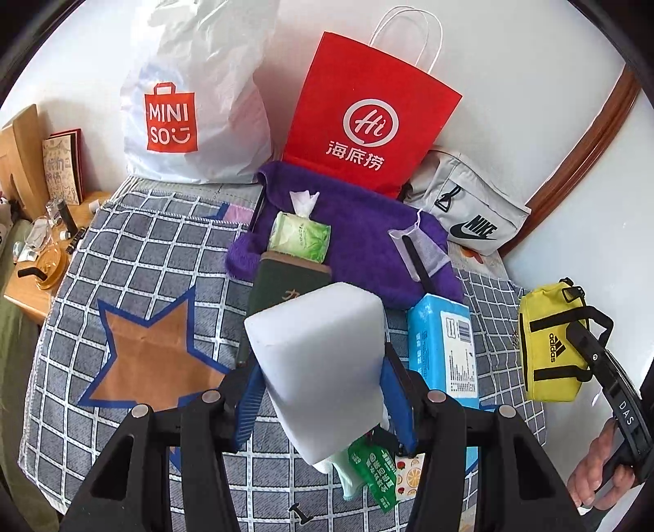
From the viewpoint of this photo, the spot at pixel (305, 86) is 28 centimetres away.
Measured from the camera, the spot at pixel (122, 275) is 24 centimetres away.
In this image, the depth of the spot at pixel (350, 494) is roughly 19 centimetres.
Depth comparison of the spot at pixel (214, 380) and the spot at pixel (517, 291): the farther is the spot at pixel (517, 291).
The camera is separated from the spot at pixel (507, 131) by 39 centimetres.
The spot at pixel (305, 86) and the spot at pixel (517, 291) are 68 centimetres apart.
The scene depth at the spot at pixel (171, 270) is 27 centimetres.
